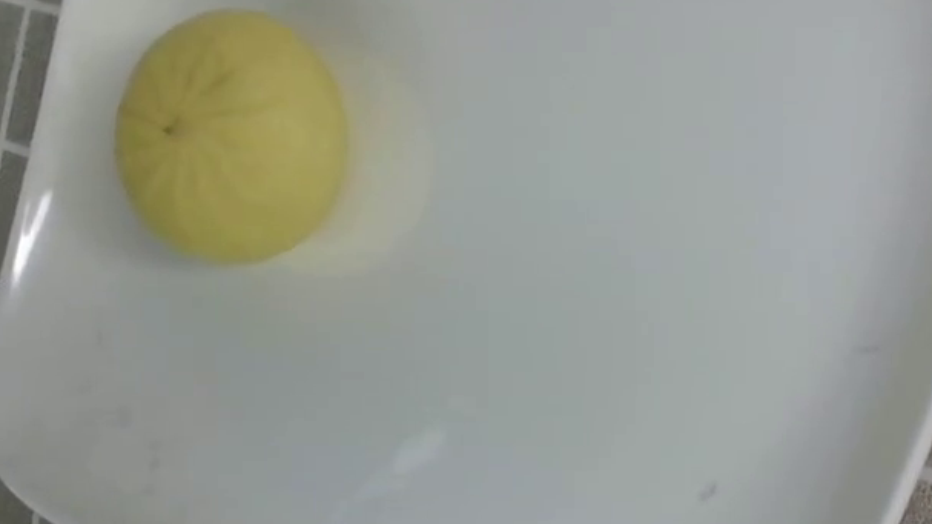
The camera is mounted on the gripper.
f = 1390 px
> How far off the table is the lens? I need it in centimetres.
approx. 26.5 cm
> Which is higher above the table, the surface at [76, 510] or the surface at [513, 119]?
the surface at [76, 510]
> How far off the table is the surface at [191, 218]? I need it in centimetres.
approx. 4.2 cm
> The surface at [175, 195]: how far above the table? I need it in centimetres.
approx. 4.5 cm
